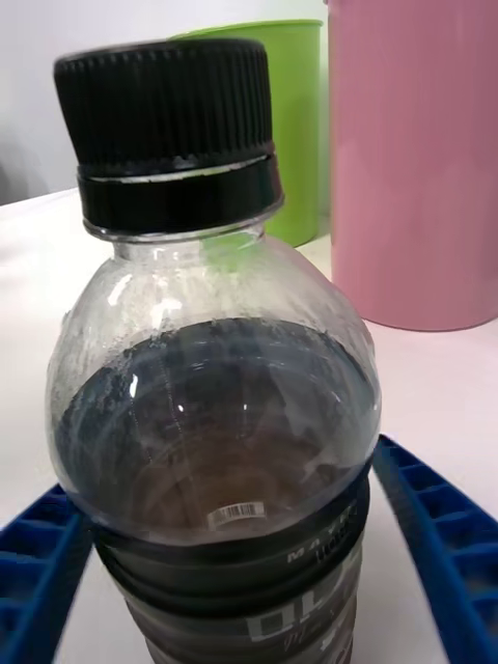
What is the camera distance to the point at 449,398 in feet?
0.812

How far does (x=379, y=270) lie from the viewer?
0.986 ft

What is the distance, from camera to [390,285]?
0.301 m

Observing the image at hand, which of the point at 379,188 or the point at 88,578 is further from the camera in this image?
the point at 379,188

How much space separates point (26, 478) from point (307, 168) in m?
0.393

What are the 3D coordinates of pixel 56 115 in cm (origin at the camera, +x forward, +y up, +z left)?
(105.0, 57.2, 49.0)

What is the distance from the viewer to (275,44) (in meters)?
0.367

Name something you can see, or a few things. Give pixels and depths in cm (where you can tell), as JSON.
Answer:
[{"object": "PET bottle", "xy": [213, 415]}, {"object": "lime green bin", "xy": [296, 126], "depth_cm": 41.5}, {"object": "pink bin", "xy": [416, 167], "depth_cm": 25.3}]

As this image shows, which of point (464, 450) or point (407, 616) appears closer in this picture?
point (407, 616)

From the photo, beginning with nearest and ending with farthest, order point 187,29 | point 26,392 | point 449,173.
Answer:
point 449,173
point 26,392
point 187,29

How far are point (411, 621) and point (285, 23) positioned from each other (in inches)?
17.44

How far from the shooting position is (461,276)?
0.930ft

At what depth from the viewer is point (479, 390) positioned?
25.0 centimetres

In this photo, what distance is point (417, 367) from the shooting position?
27.5 centimetres

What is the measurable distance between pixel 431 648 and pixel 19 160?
1.673m

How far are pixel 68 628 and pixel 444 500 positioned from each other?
15.2 centimetres

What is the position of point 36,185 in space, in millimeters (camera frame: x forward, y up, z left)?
(1374, 511, 707)

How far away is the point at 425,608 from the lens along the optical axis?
0.502 feet
